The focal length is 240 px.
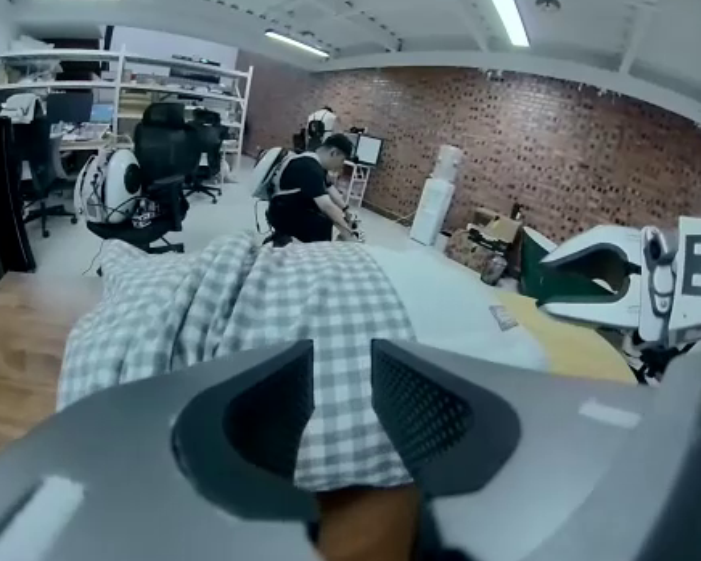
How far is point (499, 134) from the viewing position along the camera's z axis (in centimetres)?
220.7

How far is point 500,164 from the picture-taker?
2.303m

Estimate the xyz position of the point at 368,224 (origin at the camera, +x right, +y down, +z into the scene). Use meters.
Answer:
(0.242, -0.716, 3.072)

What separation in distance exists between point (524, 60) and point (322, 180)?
2.867m

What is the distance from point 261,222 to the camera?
2386 mm

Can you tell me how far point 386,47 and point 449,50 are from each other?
0.979m

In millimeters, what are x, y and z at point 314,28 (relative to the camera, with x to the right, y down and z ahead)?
(-567, -3883, 2508)

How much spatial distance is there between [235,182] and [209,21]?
2649mm

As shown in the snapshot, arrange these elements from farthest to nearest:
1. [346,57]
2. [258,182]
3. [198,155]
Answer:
1. [346,57]
2. [198,155]
3. [258,182]

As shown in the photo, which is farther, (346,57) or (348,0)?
(346,57)

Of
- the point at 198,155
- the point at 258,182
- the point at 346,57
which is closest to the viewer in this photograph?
the point at 258,182

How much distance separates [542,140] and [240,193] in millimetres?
3738

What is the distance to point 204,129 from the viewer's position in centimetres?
204.4

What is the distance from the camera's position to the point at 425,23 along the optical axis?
6.430 feet

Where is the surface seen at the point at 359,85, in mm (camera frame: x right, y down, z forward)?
(167, -3168, 3200)

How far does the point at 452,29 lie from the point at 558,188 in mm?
2400

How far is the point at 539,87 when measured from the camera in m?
1.749

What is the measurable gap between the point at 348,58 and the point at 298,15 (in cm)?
125.3

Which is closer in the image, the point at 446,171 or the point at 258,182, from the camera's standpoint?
the point at 258,182

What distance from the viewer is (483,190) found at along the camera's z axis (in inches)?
98.75

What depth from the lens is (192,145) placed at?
1213 mm

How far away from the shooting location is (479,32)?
169.7 centimetres
